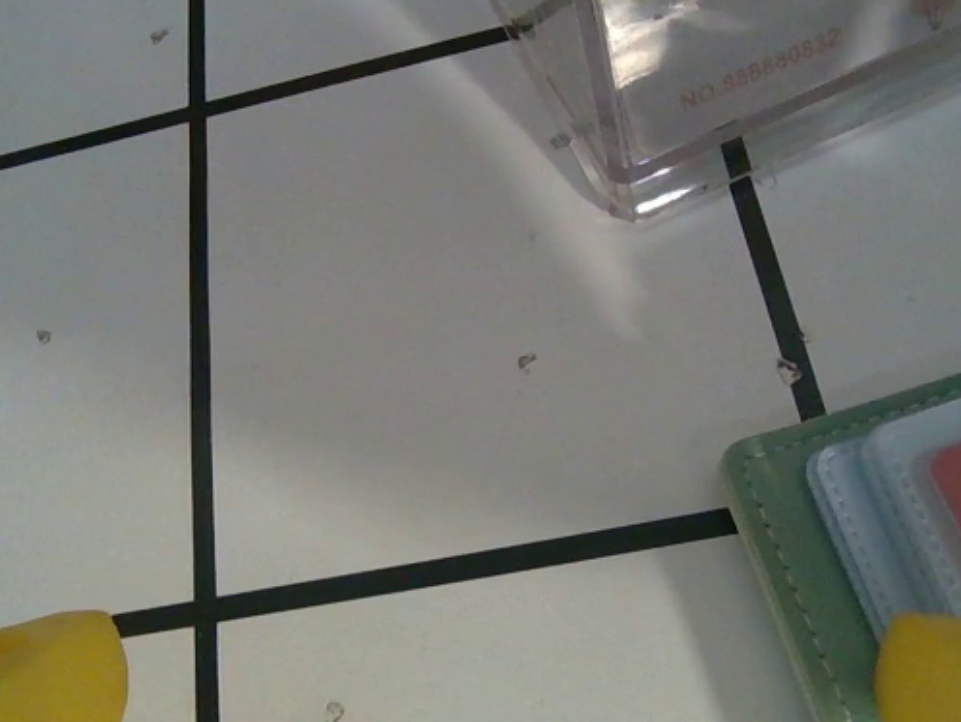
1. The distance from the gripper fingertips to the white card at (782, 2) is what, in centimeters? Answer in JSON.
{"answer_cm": 10.3}
